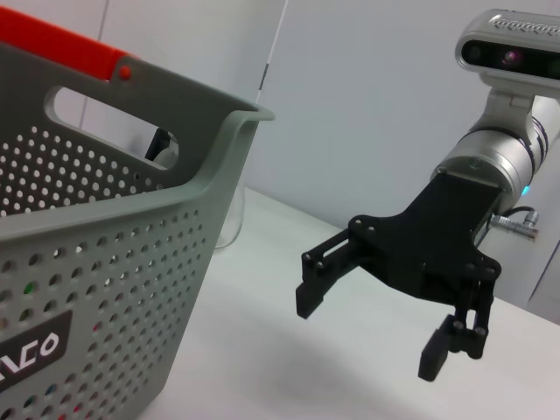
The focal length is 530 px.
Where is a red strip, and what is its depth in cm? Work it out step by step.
Pixel: (41, 38)
Edge pixels: (53, 60), (64, 30)
Apparent span = sqrt((64 - 53)^2 + (60 - 30)^2) = 32 px
Real span: about 2.2 cm
Depth = focal length * real span / apparent span = 530 * 2.2 / 32 = 36.4 cm
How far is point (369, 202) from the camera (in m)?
0.826
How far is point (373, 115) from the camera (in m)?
0.802
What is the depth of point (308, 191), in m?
0.855
